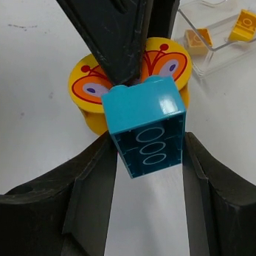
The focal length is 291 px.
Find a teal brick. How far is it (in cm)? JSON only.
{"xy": [143, 129], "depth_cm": 12.2}
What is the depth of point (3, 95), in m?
0.359
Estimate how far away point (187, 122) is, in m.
0.369
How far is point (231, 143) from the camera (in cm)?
36.2
